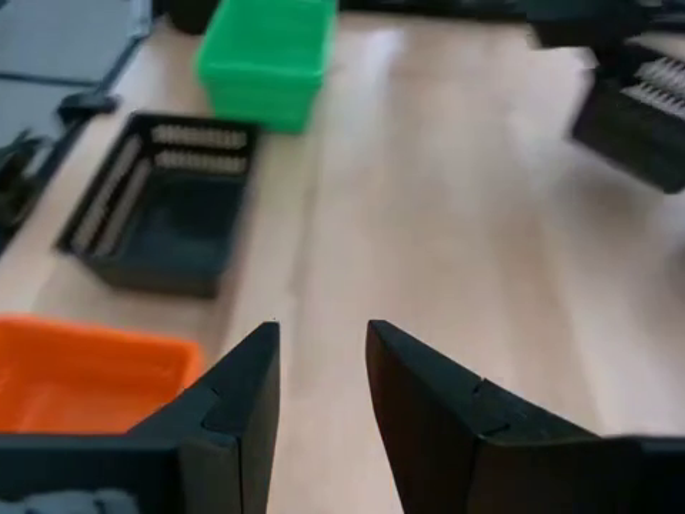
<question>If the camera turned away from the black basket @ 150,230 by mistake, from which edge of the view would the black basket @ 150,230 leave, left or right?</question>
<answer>Left</answer>
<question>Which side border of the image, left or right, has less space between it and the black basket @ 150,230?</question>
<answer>Left</answer>
